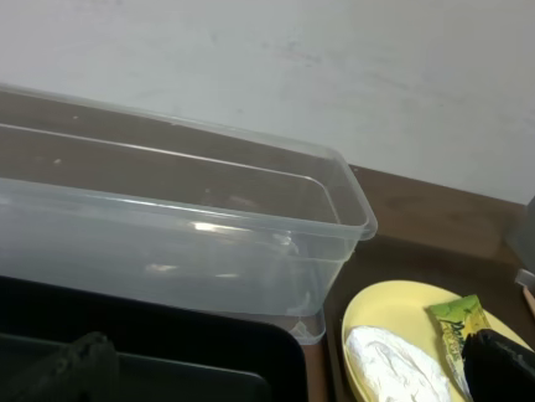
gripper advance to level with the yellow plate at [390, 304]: 0.223 meters
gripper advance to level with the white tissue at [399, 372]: 0.128 meters
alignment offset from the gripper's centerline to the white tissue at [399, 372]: 0.077 meters to the right; 0.148 meters down
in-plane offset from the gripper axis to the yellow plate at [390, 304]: 0.095 meters to the right; 0.167 meters down
